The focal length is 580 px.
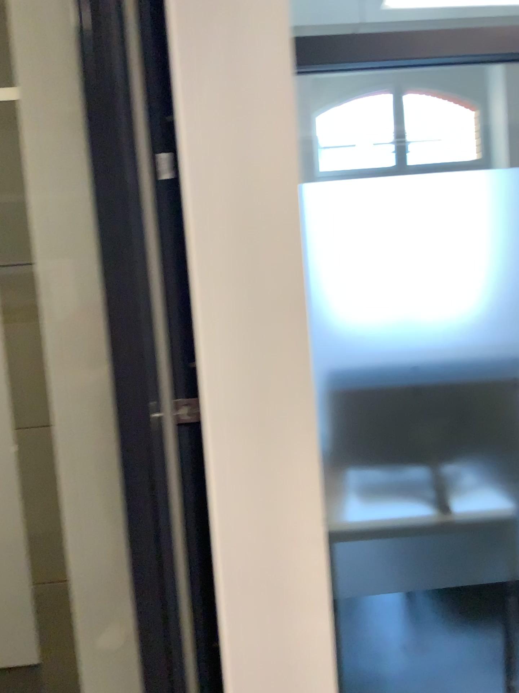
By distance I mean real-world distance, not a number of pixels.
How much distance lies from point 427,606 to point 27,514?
1742 mm

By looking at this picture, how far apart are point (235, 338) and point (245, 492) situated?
339 millimetres

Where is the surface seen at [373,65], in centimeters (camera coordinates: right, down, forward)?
(31, -77, 159)

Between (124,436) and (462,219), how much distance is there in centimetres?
114

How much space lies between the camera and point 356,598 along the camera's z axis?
2564mm

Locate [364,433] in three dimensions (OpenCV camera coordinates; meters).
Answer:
(0.31, 0.26, 1.69)

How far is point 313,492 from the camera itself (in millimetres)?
1268

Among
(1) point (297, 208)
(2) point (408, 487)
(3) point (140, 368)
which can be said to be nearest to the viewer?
(3) point (140, 368)

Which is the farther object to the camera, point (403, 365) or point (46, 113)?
point (403, 365)

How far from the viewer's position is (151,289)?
4.00ft

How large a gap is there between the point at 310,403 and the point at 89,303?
20.4 inches

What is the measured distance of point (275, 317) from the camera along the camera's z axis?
123 cm

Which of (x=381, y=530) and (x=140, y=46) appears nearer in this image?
(x=140, y=46)

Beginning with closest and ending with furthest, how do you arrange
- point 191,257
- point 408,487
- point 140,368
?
point 140,368 → point 191,257 → point 408,487

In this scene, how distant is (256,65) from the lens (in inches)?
46.9

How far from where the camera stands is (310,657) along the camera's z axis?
1294mm

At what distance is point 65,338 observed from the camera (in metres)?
1.21

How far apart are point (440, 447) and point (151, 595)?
96cm

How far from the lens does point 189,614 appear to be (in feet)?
4.10

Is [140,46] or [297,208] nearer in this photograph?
[140,46]

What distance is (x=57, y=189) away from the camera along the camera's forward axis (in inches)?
47.2

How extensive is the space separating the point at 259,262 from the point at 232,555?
2.10ft

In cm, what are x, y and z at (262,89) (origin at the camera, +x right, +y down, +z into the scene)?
(0, -53, 120)
